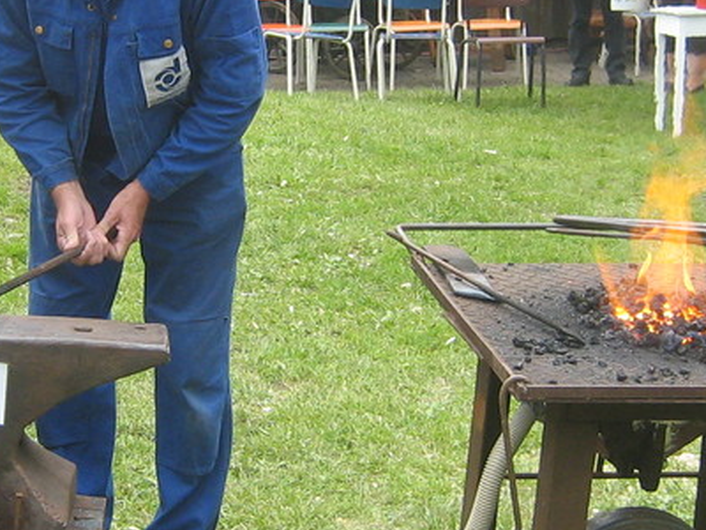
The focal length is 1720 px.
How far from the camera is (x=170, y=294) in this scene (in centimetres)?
417

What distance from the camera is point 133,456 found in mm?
5392

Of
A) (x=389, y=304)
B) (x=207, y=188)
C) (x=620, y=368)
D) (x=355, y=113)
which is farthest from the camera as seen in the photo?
(x=355, y=113)

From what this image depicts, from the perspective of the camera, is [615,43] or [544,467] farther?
[615,43]

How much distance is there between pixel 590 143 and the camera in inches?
435

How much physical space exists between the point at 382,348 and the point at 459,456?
1.13 m

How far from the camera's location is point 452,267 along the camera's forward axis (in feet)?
12.8

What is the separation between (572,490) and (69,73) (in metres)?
1.52

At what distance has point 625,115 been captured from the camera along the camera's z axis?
40.2ft

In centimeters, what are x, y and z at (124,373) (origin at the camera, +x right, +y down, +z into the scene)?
(-46, 22, 344)

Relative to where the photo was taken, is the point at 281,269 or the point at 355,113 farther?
the point at 355,113

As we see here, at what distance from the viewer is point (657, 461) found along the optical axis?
3.89 metres

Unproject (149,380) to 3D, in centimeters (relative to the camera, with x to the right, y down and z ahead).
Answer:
(-74, 42, 620)

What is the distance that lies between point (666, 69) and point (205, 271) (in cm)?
869

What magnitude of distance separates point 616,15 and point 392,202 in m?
5.39

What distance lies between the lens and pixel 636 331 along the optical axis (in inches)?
142

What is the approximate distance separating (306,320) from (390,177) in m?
2.89

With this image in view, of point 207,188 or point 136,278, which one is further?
point 136,278

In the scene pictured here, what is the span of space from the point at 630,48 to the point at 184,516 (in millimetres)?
11903

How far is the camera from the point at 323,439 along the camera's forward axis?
5.62m

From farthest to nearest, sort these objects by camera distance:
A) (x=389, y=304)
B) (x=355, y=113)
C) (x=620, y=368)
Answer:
(x=355, y=113) > (x=389, y=304) > (x=620, y=368)

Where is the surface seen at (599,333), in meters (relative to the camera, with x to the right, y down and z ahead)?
(0.51, 0.14, 3.63)

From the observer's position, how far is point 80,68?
158 inches
